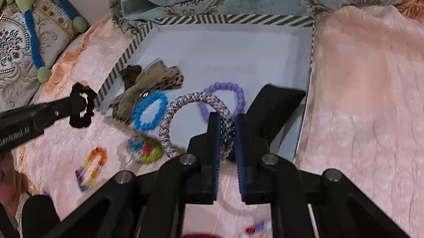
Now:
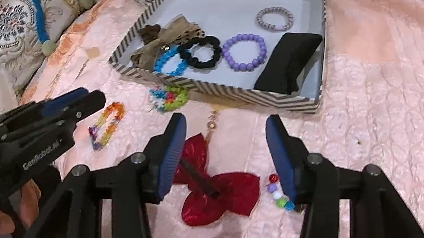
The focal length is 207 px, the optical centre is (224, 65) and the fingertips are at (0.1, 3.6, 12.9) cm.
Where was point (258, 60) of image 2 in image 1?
[234, 115]
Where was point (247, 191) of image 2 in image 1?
out of view
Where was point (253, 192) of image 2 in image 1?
out of view
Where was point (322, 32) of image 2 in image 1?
[306, 84]
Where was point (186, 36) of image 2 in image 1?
[164, 81]
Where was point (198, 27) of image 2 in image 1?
[178, 71]
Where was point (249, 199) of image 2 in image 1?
out of view
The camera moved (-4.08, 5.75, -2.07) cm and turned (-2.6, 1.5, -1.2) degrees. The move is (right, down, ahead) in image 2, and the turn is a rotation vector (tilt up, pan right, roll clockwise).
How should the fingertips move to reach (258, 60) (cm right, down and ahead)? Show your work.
Match in image 1: (234, 115)
Lens distortion: small
With the camera's turn undone = (234, 115) rotated by (2.6, -1.5, 1.2) degrees = (228, 105)
Shift in y = 105 - 60 = 45 px
Pixels from centre = 105 - 65 = 40 px
Depth = (focal length * move down - pixels from centre * move ahead) / shift = (207 * 5.75 - 40 * (-2.07)) / 45 = (1190.25 - (-82.8)) / 45 = 1273.05 / 45 = 28.3 cm
Right of the camera = (x - centre x) * depth / focal length = (258 - 224) * 28.3 / 207 = 4.6 cm
Down from the camera = (y - centre y) * depth / focal length = (60 - 65) * 28.3 / 207 = -0.7 cm
Offset = (right, down, depth) - fingertips = (4.6, -0.7, 28.3) - (0.1, 3.6, 12.9) = (4.5, -4.3, 15.4) cm
If I closed now, would that point be between the fingertips? no
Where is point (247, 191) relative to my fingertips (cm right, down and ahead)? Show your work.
Match in image 1: out of view, so can't triangulate
Depth by eye ~ 16.2 cm
Right of the camera ~ 2.1 cm
Down from the camera ~ 11.5 cm
Offset = (right, down, depth) - fingertips = (2.1, 11.5, 16.2) - (0.1, 3.6, 12.9) = (2.0, 7.9, 3.3) cm
If I closed now, would that point be between the fingertips? no
